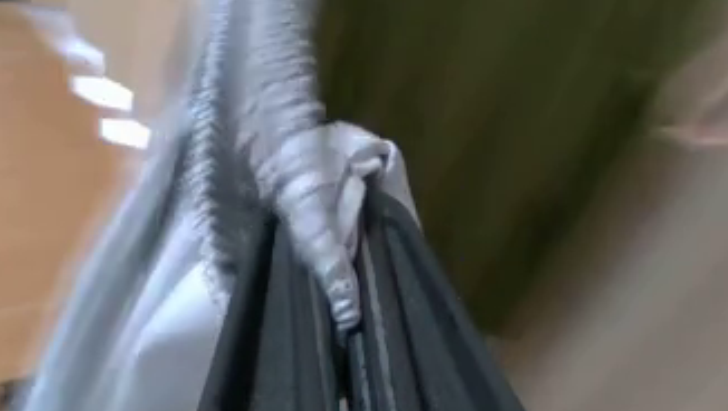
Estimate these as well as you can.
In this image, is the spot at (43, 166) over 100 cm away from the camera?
Yes.
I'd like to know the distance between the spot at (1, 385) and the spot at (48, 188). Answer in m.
0.435 m
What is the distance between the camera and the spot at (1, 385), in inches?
It's about 39.1 in away.
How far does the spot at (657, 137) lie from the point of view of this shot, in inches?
About 27.2 in.
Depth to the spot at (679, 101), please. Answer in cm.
It's roughly 66.9 cm from the lens.
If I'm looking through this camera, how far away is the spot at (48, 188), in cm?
It's about 130.5 cm away.
